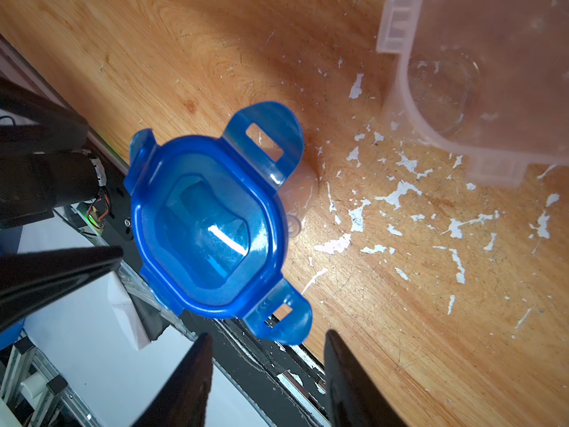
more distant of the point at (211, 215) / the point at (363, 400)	The point at (211, 215).
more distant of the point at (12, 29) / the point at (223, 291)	The point at (12, 29).
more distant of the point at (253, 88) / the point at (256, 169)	The point at (253, 88).
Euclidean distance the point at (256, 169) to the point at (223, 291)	5.6 cm.
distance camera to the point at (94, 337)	42.1 cm.
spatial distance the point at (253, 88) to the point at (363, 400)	24.1 cm.
